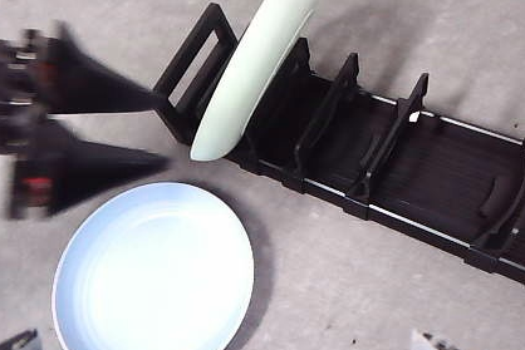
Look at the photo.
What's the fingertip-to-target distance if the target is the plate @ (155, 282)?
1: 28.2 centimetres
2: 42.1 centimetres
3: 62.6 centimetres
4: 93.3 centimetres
2
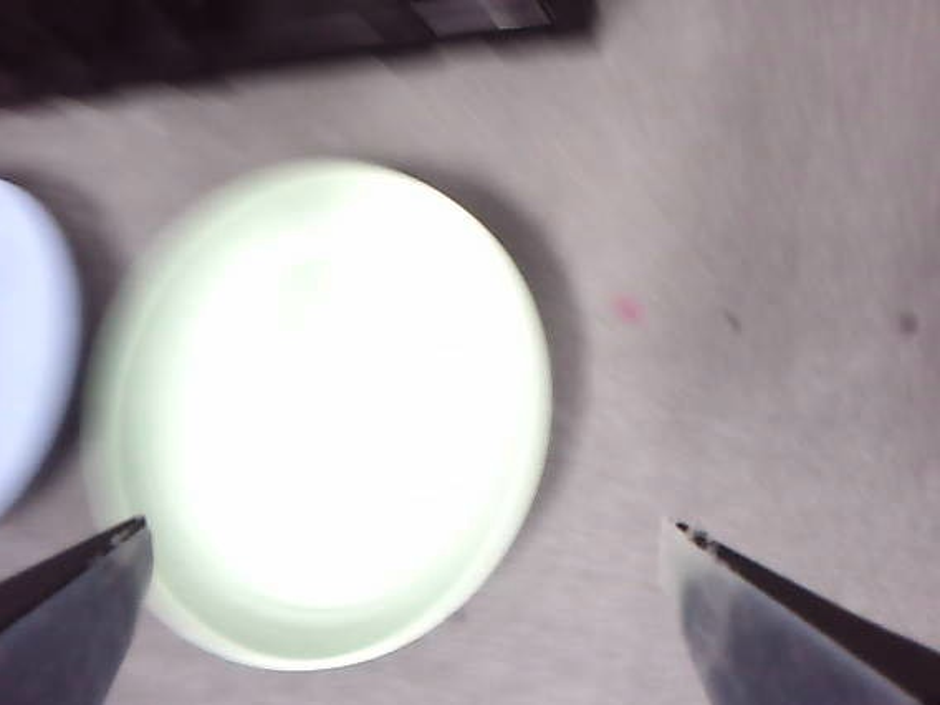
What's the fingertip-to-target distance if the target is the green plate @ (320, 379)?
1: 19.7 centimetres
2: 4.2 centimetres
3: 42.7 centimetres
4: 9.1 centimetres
1
